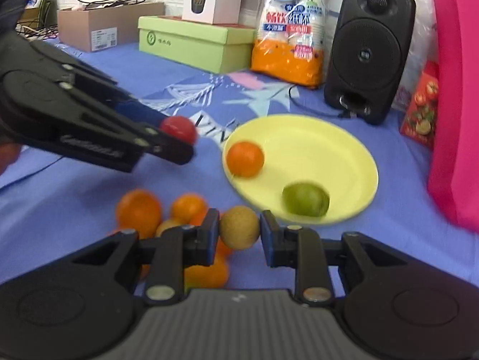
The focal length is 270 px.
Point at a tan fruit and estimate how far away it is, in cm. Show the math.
Position in the image: (239, 227)
Edges: (239, 205), (239, 250)
Size in pixels = 250 - 205 = 45 px
True size ~ 2.3 cm
Distance = focal length * true size / size in pixels = 270 * 2.3 / 45 = 13.8 cm
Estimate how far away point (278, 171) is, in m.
0.300
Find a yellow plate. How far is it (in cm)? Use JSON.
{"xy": [311, 150], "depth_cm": 33.5}
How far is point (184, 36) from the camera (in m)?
0.519
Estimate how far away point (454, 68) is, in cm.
25.6
